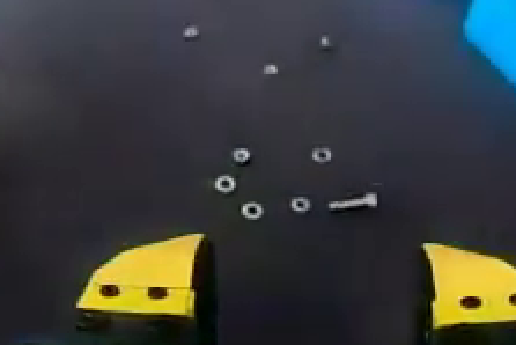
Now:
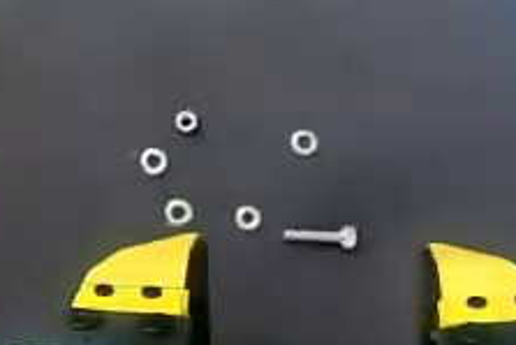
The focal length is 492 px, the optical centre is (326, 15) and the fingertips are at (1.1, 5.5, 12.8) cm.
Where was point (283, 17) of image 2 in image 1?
[284, 91]
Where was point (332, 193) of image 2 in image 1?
[350, 182]
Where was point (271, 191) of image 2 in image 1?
[311, 185]
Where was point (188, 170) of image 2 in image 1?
[249, 185]
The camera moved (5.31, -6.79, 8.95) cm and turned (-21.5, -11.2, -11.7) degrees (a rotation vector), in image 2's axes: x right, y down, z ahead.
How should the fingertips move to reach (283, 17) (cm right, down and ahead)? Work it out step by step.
Same point in image 1: (284, 91)
Lens distortion: small
Without the rotation = (284, 91) rotated by (21.5, 11.2, 11.7) degrees = (386, -96)
Parallax in y = -96 - 17 = -113 px
Pixels from centre = -96 - 15 = -111 px
Depth = (focal length * move down - pixels from centre * move ahead) / parallax = (492 * (-6.79) - (-111) * 8.95) / (-113) = (-3340.68 - (-993.45)) / (-113) = -2347.23 / (-113) = 20.8 cm
Right of the camera = (x - centre x) * depth / focal length = (283 - 326) * 20.8 / 492 = -1.8 cm
Down from the camera = (y - centre y) * depth / focal length = (17 - 15) * 20.8 / 492 = 0.1 cm
Offset = (right, down, depth) - fingertips = (-1.8, 0.1, 20.8) - (1.1, 5.5, 12.8) = (-2.9, -5.4, 8.0) cm
Between the fingers? no
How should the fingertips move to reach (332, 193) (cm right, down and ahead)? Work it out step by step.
Same point in image 1: (350, 182)
Lens distortion: small
Without the rotation = (350, 182) rotated by (21.5, 11.2, 11.7) degrees = (430, 5)
Parallax in y = 5 - 193 = -188 px
Pixels from centre = 5 - 15 = -10 px
Depth = (focal length * move down - pixels from centre * move ahead) / parallax = (492 * (-6.79) - (-10) * 8.95) / (-188) = (-3340.68 - (-89.5)) / (-188) = -3251.18 / (-188) = 17.3 cm
Right of the camera: about 0.2 cm
Down from the camera: about 6.5 cm
Offset = (right, down, depth) - fingertips = (0.2, 6.5, 17.3) - (1.1, 5.5, 12.8) = (-0.9, 1.0, 4.5) cm
Between the fingers? no
